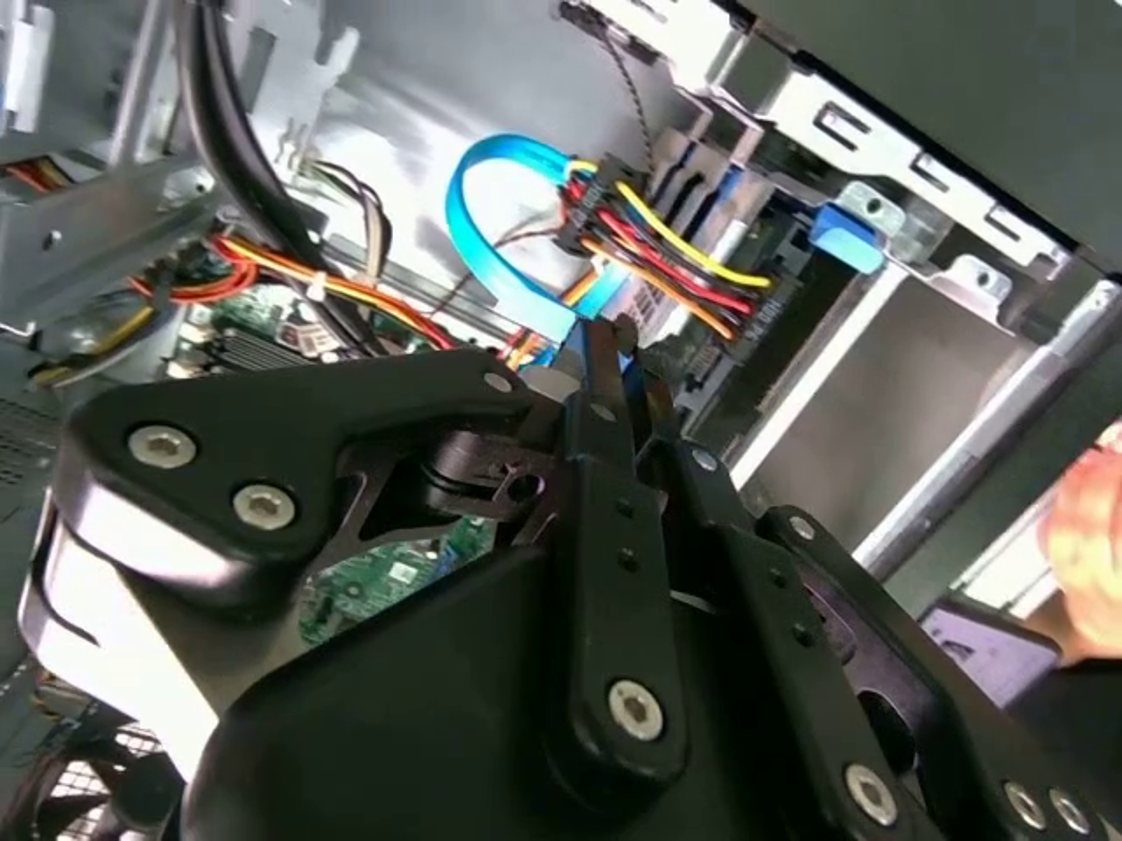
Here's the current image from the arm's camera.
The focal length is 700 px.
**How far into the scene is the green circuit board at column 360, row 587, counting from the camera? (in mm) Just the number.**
385

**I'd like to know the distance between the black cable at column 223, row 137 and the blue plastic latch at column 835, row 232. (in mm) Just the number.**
154

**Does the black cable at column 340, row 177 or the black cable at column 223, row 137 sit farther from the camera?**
black cable at column 340, row 177

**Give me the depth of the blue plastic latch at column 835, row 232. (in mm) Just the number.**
156

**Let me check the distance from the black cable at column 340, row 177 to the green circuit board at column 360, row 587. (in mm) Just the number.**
225

